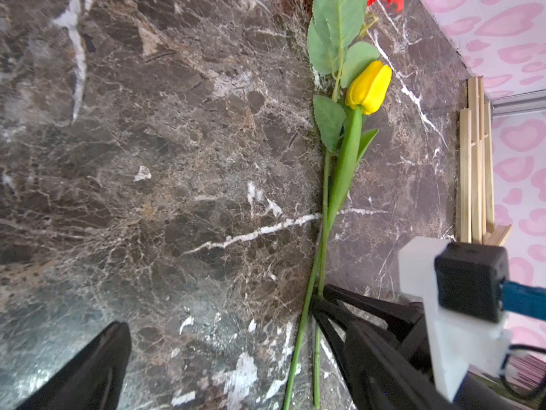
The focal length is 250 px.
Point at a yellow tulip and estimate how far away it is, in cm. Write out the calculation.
Pixel: (368, 88)
Opposite edges: (361, 106), (379, 61)
Span in the image = √((379 − 361)² + (106 − 61)²) = 48 px
Real span ≈ 4.8 cm
Depth = focal length × real span ÷ span in the image = 250 × 4.8 ÷ 48 = 25.0 cm
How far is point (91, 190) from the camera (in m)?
0.14
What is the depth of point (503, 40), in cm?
43.9
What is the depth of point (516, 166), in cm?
59.8
